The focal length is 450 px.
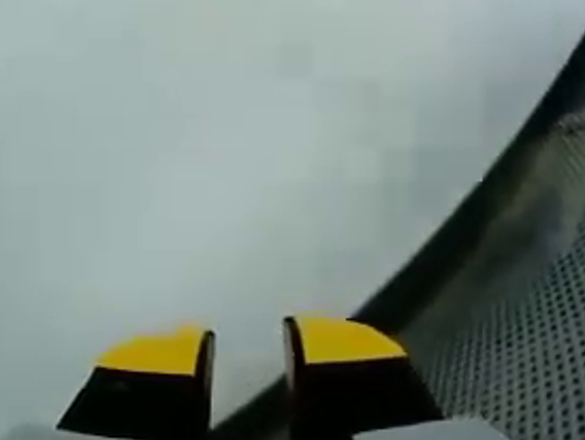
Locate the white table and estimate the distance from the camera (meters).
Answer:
[201, 95], 0.194 meters

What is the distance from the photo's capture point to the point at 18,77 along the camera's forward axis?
8.09 inches

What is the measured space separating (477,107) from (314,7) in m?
0.095

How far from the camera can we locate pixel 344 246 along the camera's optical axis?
6.58 inches

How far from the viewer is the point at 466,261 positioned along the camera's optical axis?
0.164m

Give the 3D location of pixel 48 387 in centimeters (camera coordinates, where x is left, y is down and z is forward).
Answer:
(9.1, 7.1, 15.1)

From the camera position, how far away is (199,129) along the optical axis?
0.616ft

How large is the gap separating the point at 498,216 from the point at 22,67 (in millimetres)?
249

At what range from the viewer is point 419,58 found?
19.5 cm

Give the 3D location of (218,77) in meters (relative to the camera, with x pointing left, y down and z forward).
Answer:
(0.033, -0.064, 0.197)

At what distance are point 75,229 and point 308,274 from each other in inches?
3.78

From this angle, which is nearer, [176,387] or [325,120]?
[176,387]

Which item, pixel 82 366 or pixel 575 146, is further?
pixel 575 146

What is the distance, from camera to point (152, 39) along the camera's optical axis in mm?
208

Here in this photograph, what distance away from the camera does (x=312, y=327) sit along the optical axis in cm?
10.8

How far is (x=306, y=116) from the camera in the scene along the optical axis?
0.614 ft

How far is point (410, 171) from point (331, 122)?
0.128 ft

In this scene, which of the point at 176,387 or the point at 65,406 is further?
the point at 65,406
